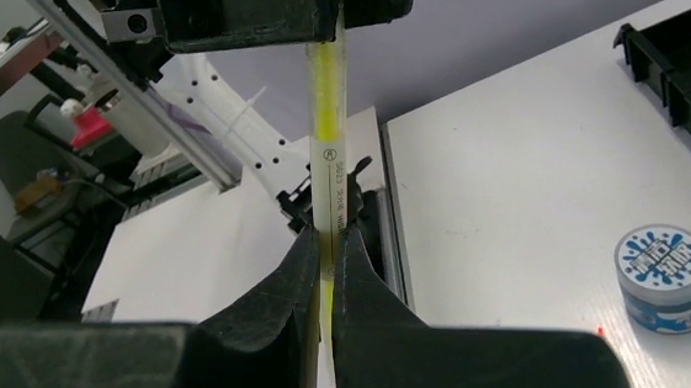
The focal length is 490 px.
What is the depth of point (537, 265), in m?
0.495
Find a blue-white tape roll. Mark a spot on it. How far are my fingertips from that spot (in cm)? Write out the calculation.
Where the fingertips would meet: at (331, 237), depth ≈ 14.9 cm
Blue-white tape roll: at (662, 259), depth ≈ 37.2 cm
Ahead = object depth − fingertip depth = 37.2 − 14.9 = 22.3 cm
Right of the fingertips ≈ 24.8 cm
Down from the fingertips ≈ 4.6 cm
Straight-line distance = √(ahead² + right² + down²) = √(22.3² + 24.8² + 4.6²) = 33.7 cm
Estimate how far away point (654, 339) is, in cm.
40.0
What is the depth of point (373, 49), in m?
0.748
